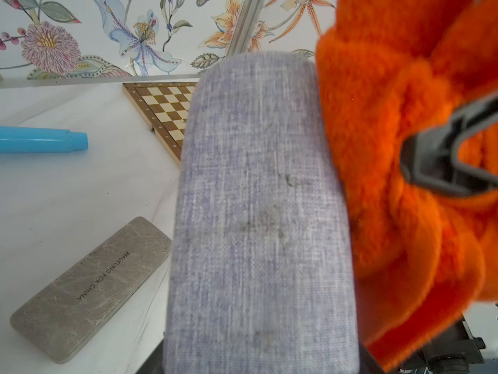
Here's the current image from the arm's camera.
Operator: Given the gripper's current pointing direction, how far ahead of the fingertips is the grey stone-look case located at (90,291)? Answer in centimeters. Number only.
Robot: 12.8
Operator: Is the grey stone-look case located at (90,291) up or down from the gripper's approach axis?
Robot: down
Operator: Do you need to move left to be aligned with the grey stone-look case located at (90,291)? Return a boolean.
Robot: true
